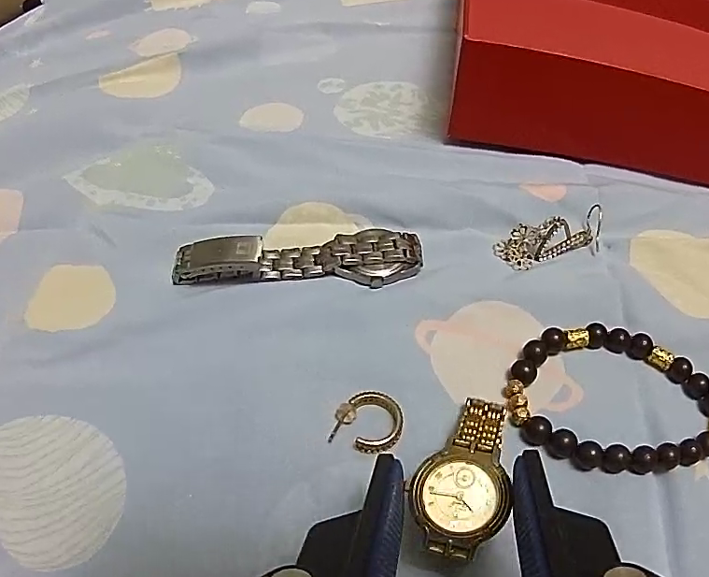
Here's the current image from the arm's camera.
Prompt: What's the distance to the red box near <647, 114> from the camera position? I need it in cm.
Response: 22.0 cm or so.

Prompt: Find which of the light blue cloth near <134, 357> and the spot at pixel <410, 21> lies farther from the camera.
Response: It would be the spot at pixel <410, 21>.

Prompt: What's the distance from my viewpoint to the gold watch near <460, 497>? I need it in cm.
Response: That's 11.5 cm.

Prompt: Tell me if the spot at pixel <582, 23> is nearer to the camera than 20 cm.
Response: no

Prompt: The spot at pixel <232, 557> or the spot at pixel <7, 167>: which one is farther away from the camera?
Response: The spot at pixel <7, 167> lies farther out.

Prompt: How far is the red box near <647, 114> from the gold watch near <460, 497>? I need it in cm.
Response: It comes to 19.1 cm.

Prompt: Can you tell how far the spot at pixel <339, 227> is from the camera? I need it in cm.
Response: It's 20.9 cm away.

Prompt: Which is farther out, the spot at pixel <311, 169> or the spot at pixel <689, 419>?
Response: the spot at pixel <311, 169>

